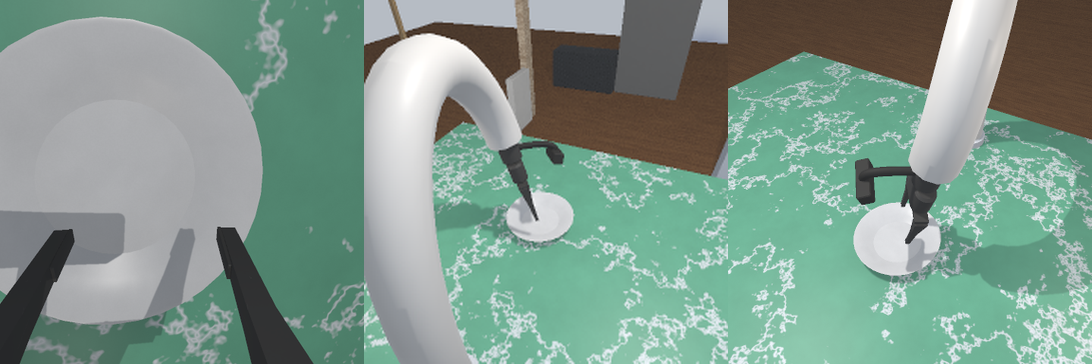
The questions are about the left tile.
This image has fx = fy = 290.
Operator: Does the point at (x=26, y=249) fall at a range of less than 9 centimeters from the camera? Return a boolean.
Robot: False
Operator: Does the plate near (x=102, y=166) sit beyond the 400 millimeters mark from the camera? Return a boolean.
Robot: False
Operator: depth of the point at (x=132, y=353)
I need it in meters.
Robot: 0.204 meters.
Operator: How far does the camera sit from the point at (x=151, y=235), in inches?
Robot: 7.2 inches.
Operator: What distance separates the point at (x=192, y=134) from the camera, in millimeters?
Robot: 173 millimeters.
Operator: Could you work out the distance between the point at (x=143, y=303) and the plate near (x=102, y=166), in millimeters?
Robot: 87 millimeters.
